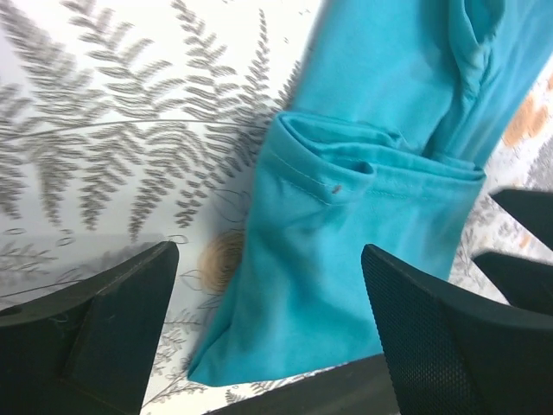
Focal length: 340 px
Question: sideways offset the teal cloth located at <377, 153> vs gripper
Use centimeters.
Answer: 5.5 centimeters right.

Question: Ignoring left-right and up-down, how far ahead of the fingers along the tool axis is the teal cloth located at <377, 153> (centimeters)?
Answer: 5.1 centimeters.

